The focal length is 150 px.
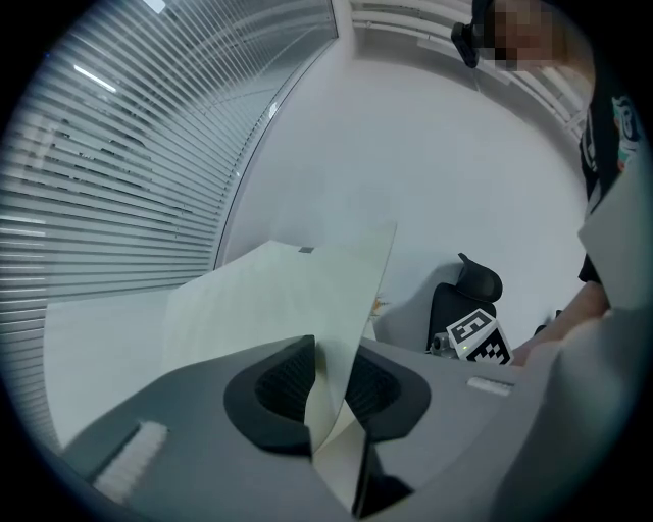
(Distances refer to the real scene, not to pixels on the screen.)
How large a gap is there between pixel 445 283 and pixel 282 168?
0.868m

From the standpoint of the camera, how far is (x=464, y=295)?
468mm

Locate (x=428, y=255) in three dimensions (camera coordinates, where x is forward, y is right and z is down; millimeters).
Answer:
(625, 457, -20)

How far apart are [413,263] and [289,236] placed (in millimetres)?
608

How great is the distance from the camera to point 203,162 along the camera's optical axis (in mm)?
330

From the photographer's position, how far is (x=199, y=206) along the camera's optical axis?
1.230 ft

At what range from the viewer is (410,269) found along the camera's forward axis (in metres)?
0.643

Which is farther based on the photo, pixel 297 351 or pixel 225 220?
pixel 225 220

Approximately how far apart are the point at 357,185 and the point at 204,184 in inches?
24.50

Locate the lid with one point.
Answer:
[371,279]

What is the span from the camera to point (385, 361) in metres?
0.068

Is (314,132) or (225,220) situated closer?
(225,220)

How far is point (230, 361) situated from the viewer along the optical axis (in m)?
0.062

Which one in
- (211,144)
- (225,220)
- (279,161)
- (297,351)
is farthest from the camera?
(279,161)

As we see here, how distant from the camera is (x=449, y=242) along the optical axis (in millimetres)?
602

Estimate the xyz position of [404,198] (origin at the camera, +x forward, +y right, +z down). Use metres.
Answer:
(0.644, 0.361, -0.287)

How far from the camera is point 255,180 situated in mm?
533

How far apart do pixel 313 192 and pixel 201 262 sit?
1.896 ft
